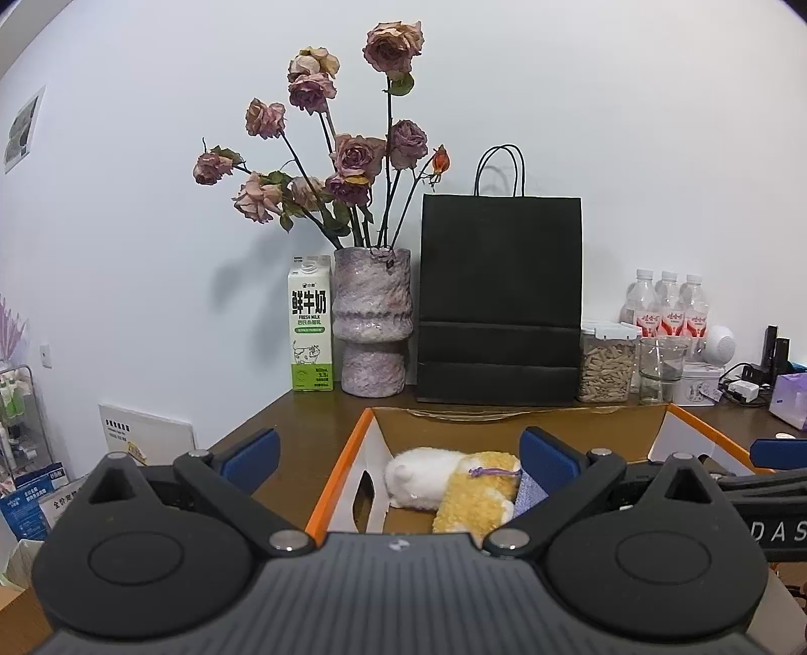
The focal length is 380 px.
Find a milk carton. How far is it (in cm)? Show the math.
Position in the image: (309, 276)
Edges: (308, 256), (312, 390)
Size in the image = sqrt((312 - 308)^2 + (390 - 256)^2) = 134 px
Actual size ≈ 22.9 cm
Distance = focal length * actual size / size in the image = 380 * 22.9 / 134 = 64.9 cm
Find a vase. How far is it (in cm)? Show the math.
Position in the image: (371, 278)
Edges: (372, 248), (372, 397)
Size in the image = 397 - 248 = 149 px
Actual size ≈ 23.5 cm
Distance = focal length * actual size / size in the image = 380 * 23.5 / 149 = 59.9 cm
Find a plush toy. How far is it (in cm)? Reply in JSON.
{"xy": [483, 485], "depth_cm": 24.4}
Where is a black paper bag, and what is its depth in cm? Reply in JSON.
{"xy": [500, 262], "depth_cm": 54.1}
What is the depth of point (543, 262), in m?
0.53
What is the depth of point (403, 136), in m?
0.47
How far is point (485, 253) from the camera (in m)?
0.54
